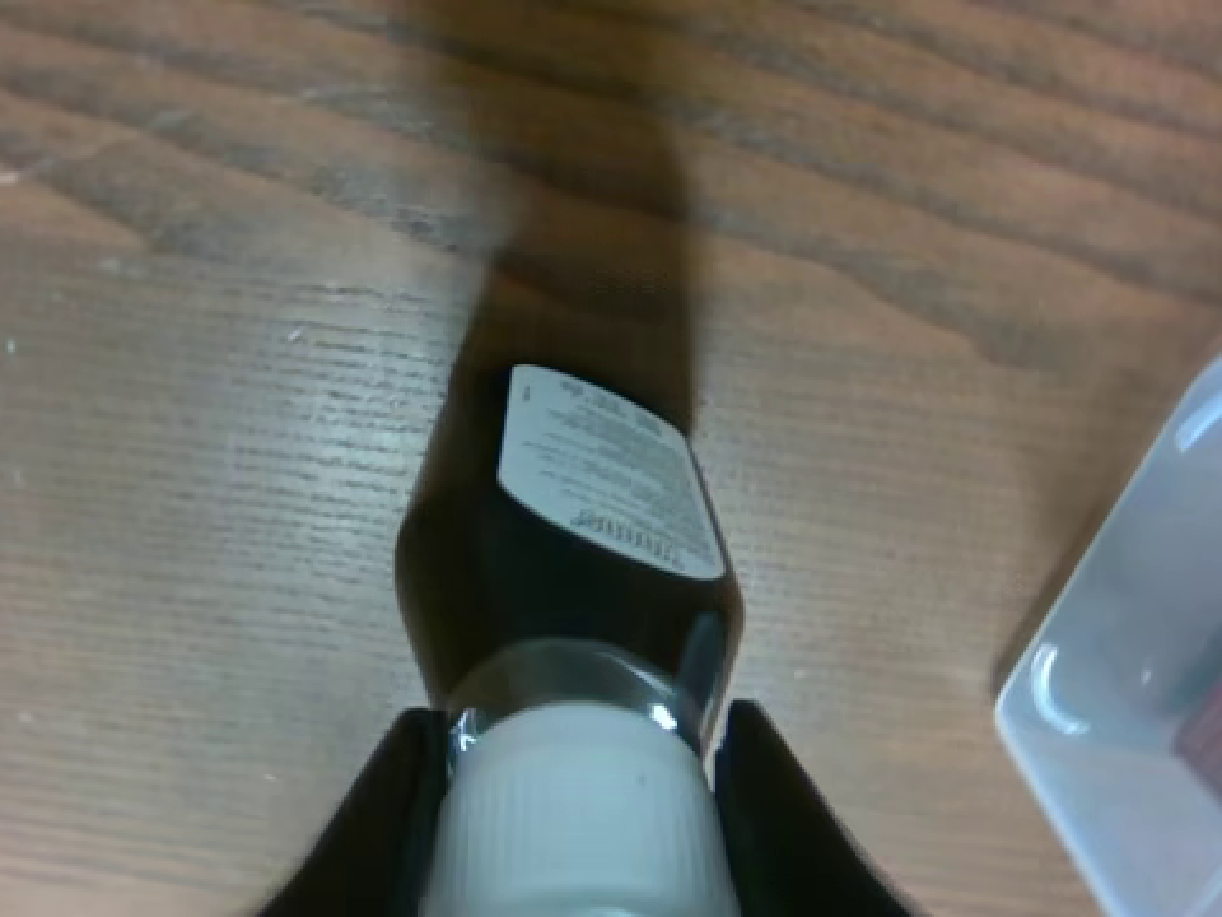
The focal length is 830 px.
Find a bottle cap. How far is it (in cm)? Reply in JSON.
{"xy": [581, 824], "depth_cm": 7.1}
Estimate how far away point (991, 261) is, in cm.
15.5
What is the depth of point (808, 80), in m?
0.14
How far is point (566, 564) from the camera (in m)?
0.10
